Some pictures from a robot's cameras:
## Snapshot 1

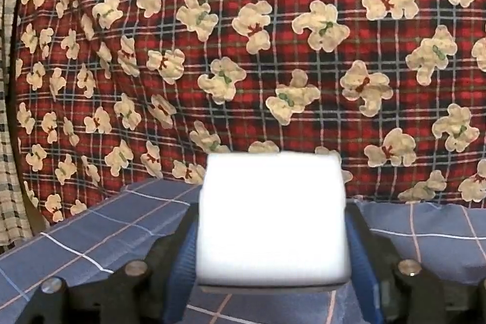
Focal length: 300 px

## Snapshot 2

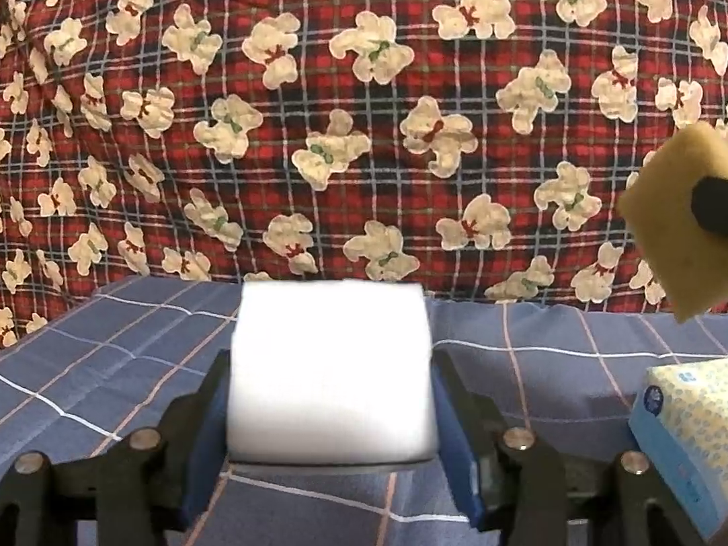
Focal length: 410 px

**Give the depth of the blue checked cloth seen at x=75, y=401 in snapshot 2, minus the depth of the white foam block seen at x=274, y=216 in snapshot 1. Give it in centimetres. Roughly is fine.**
15 cm

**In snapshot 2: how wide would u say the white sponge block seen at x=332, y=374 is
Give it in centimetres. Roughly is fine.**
About 5 cm

